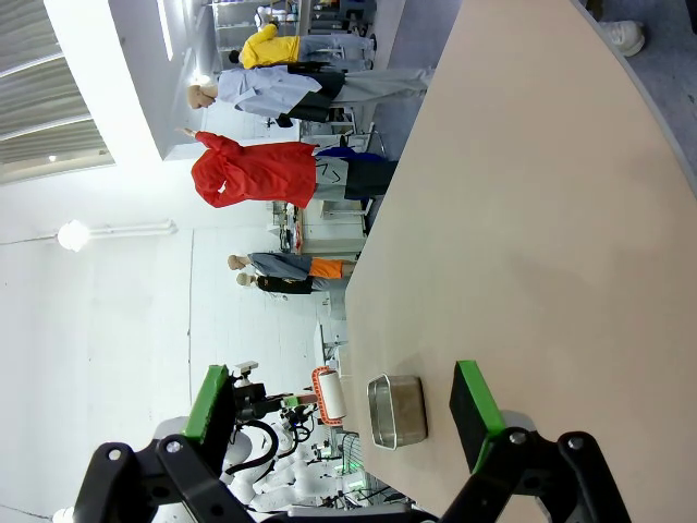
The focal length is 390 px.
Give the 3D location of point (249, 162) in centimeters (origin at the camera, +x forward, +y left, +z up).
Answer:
(240.6, 63.6, 67.4)

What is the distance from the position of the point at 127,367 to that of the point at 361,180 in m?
4.52

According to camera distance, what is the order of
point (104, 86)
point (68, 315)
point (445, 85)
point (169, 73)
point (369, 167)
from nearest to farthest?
point (445, 85)
point (369, 167)
point (104, 86)
point (169, 73)
point (68, 315)

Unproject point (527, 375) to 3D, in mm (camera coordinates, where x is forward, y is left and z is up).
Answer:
(330, -164, -98)

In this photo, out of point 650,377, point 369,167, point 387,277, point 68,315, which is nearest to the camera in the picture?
point 650,377

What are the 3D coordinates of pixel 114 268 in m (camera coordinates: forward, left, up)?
(5.300, 3.583, 0.002)

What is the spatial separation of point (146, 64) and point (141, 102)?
0.45 meters

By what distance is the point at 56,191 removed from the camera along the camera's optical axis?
463.8 centimetres

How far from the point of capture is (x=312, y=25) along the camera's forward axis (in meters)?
4.30

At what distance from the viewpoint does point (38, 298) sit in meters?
4.86

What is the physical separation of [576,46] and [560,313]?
0.690 ft

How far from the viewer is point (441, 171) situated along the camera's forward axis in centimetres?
50.6

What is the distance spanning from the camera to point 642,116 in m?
0.18

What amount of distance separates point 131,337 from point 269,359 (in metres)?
2.09

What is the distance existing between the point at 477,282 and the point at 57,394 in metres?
6.40

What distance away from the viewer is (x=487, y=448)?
9.1 centimetres

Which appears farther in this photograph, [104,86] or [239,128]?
[239,128]

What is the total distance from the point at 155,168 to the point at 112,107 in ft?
4.09

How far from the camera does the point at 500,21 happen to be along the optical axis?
0.32 m

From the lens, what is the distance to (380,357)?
87.7cm

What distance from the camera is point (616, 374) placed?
220mm

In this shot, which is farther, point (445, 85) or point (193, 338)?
point (193, 338)

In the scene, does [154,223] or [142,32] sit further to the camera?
[154,223]
